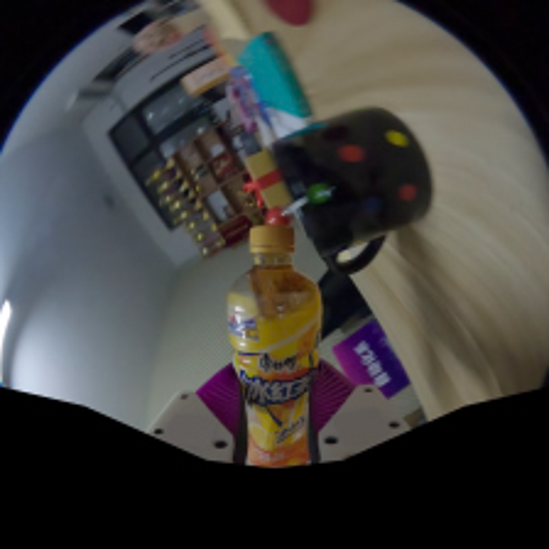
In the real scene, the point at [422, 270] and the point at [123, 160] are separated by one hundred sixty-one inches, point to point.
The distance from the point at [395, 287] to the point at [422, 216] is six inches.
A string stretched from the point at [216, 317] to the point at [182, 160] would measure ninety-three inches.
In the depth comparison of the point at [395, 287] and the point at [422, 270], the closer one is the point at [422, 270].
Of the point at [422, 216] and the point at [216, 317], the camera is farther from the point at [216, 317].
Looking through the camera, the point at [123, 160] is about one hundred inches away.
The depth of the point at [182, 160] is one hundred six inches.
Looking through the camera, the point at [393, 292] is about eleven inches away.
